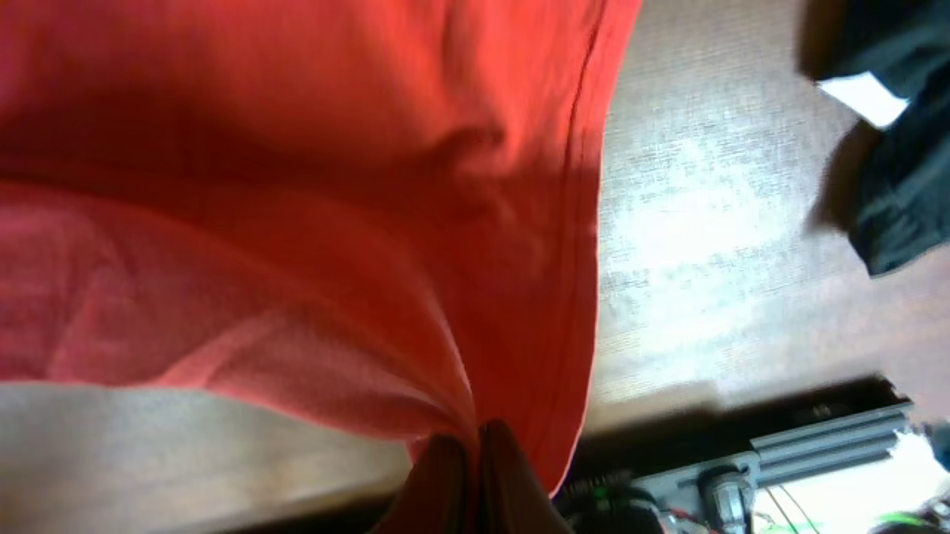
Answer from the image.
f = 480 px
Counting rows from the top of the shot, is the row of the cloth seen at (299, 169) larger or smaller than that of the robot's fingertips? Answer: smaller
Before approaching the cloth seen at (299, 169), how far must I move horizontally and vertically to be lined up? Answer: left 6.9 centimetres; up 2.6 centimetres
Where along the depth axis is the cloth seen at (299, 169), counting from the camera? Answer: 19.1 centimetres
